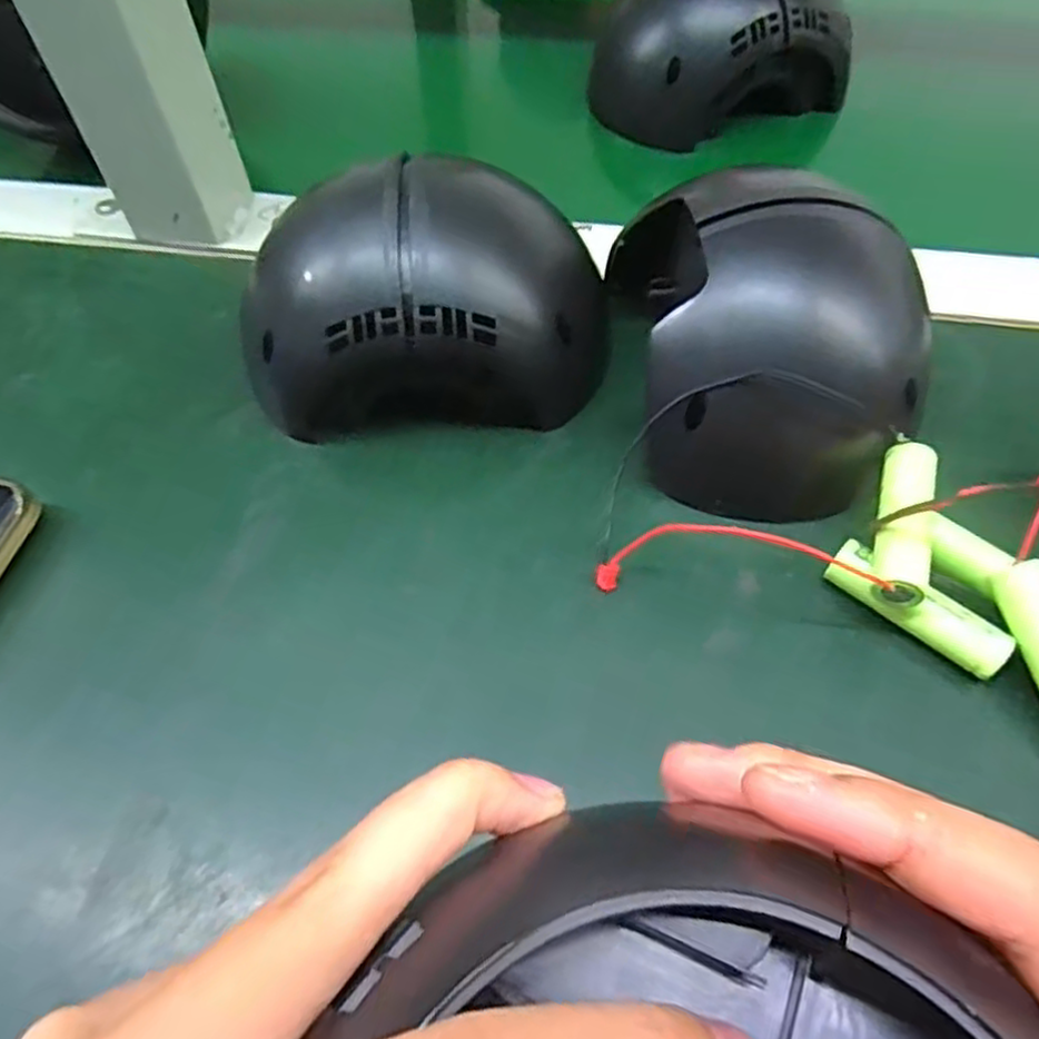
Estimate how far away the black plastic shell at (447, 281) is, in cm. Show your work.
Edge pixels: (240, 302), (608, 305)
Physical span ≈ 12.5 cm
Span in pixels = sqrt((608 - 240)^2 + (305 - 302)^2) = 368 px
Focal length ≈ 770 px
Depth = focal length * physical span / span in pixels = 770 * 12.5 / 368 = 26.2 cm
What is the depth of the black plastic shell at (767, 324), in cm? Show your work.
Edge pixels: (767, 165), (767, 524)
Physical span ≈ 11.8 cm
Span in pixels = 524 - 165 = 359 px
Depth = focal length * physical span / span in pixels = 770 * 11.8 / 359 = 25.3 cm
